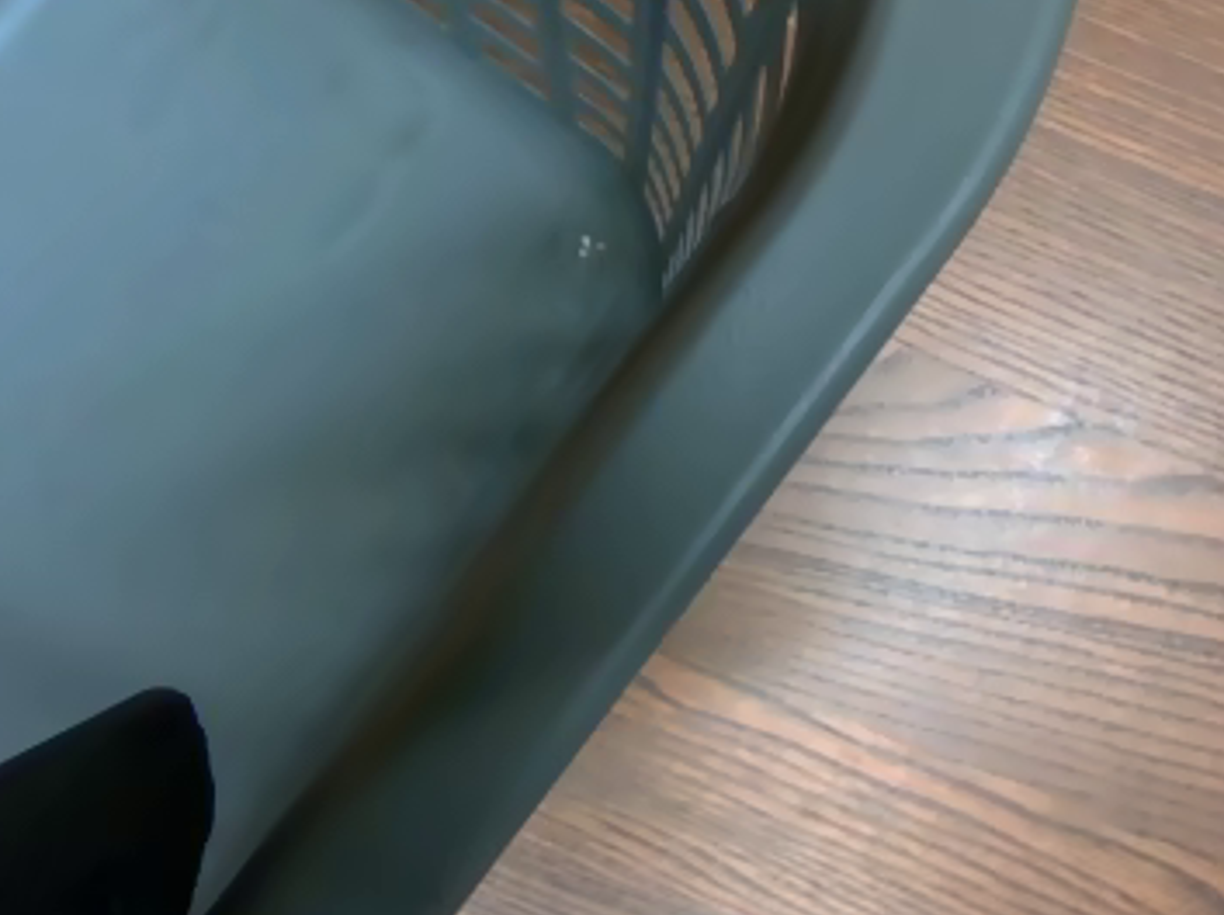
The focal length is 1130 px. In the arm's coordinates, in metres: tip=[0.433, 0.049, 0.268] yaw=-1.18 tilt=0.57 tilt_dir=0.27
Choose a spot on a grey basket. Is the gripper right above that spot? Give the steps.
Grey basket: pixel (844, 220)
Where the gripper would land: (710, 559)
Offset right in the picture ≈ 0.005 m
Offset up in the picture ≈ 0.042 m
Picture right, in the arm's axes = (cos(yaw), sin(yaw)) = (cos(-1.18), sin(-1.18)) = (0.381, -0.925)
Picture up, in the arm's axes = (-sin(yaw), cos(yaw)) = (0.925, 0.381)
Move = offset right × picture right + offset up × picture up = 0.005 × (0.381, -0.925) + 0.042 × (0.925, 0.381) = (0.041, 0.011) m
New position = tip + move = (0.433, 0.049) + (0.041, 0.011) = (0.474, 0.060) m
Length of the move = √(0.041² + 0.011²) = 0.042 m
Lined up (within 0.02 m)? 0.042 ≥ 0.02, so no
